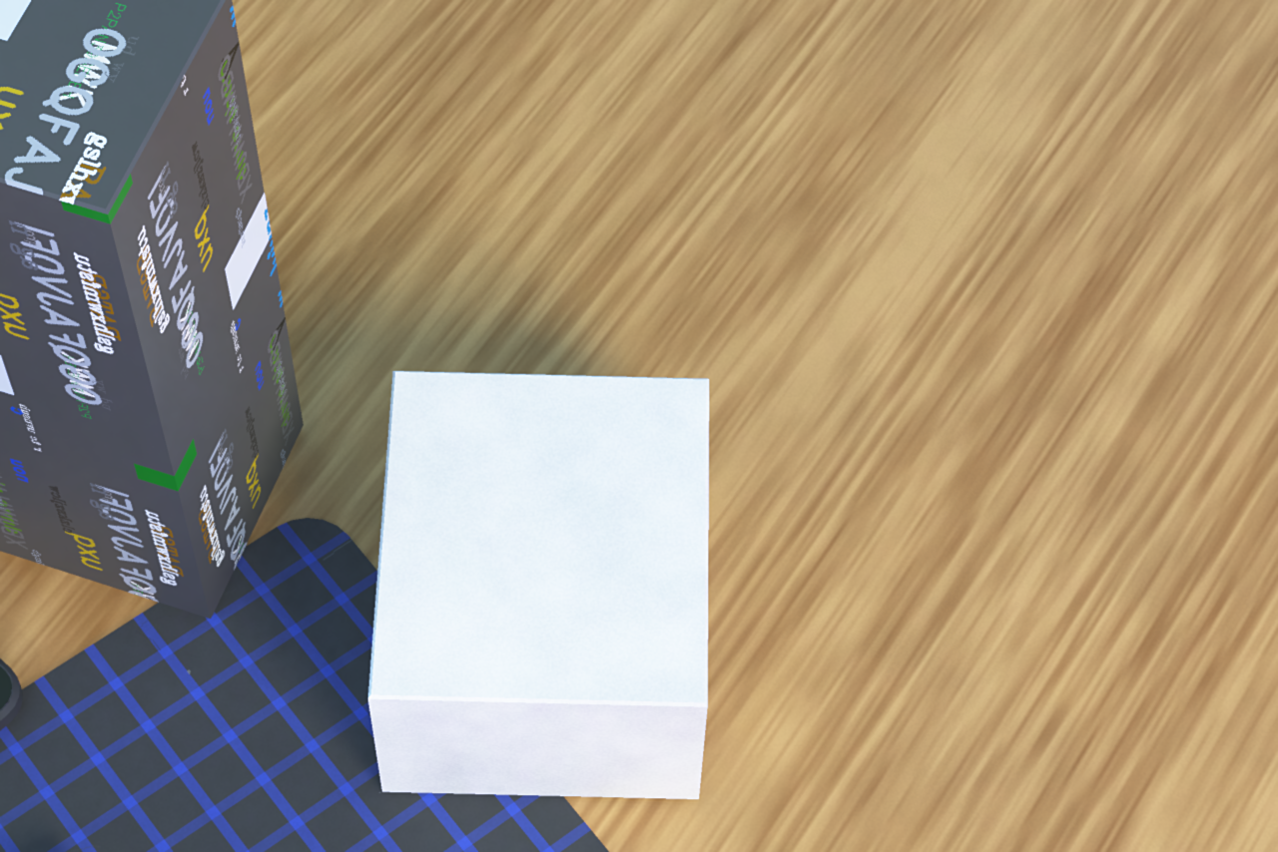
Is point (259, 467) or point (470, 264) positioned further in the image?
point (470, 264)

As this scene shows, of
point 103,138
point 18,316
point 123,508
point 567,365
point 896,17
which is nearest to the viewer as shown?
point 103,138

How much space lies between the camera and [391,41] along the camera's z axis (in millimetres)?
925

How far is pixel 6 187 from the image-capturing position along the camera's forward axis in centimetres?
63.7

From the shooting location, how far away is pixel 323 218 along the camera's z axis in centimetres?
88.6

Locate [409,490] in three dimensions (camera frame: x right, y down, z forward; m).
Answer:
(-0.064, 0.018, 0.760)

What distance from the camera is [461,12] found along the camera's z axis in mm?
932

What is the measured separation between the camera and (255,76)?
3.005 feet

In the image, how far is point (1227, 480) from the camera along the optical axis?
0.84m

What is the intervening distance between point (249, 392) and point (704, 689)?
16.0cm

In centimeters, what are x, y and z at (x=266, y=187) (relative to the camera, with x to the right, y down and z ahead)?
(-12.3, -7.9, 89.2)

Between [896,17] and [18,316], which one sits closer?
[18,316]

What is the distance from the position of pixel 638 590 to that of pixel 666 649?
0.78 inches

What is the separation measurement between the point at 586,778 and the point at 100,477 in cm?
16.1

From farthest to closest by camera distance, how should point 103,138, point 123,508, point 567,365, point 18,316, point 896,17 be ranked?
point 896,17
point 567,365
point 123,508
point 18,316
point 103,138

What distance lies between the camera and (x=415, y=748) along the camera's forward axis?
75.4cm

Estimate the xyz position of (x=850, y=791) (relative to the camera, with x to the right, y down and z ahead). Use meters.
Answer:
(0.061, 0.106, 0.785)

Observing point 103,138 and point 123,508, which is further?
point 123,508

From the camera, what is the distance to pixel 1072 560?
825 mm

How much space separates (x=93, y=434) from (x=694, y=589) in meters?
0.17

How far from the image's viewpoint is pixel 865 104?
915 mm

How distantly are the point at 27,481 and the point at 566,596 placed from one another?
159 mm

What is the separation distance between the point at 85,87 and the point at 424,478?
0.540 feet
